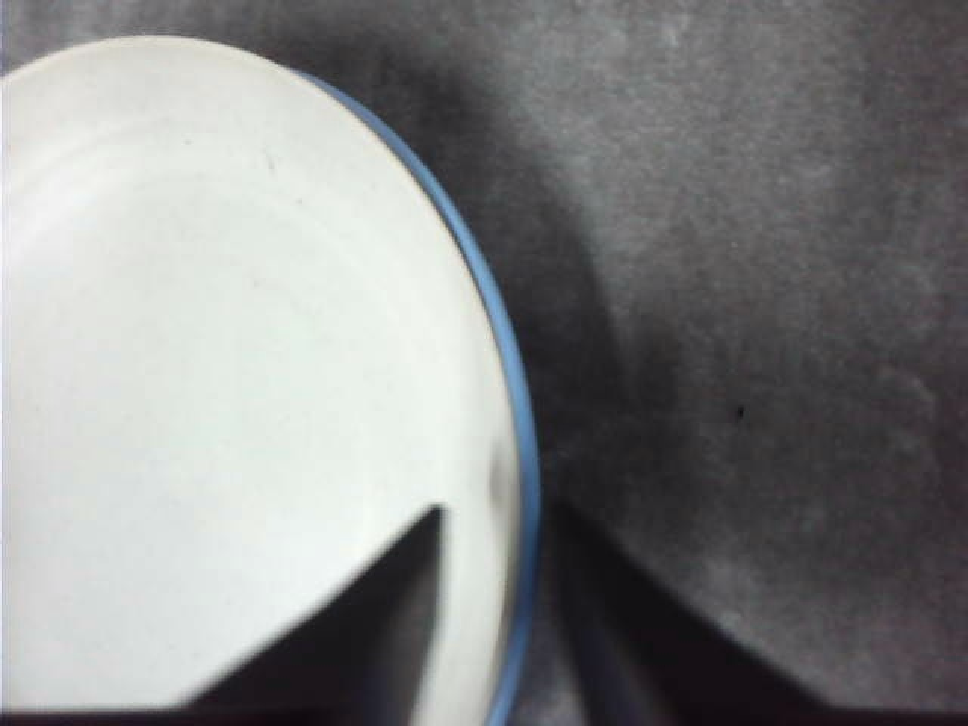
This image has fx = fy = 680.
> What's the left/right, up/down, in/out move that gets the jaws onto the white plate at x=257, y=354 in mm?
The fingertips need to go 57 millimetres to the left, 16 millimetres up and 46 millimetres forward.
